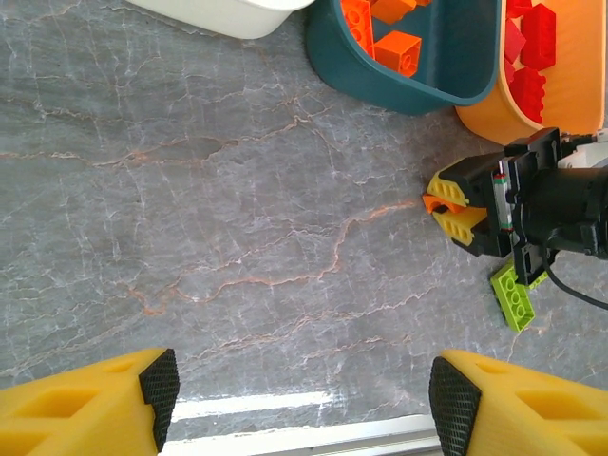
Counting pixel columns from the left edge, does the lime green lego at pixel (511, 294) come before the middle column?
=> no
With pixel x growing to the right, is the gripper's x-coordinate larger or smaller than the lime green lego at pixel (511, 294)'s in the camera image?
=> smaller
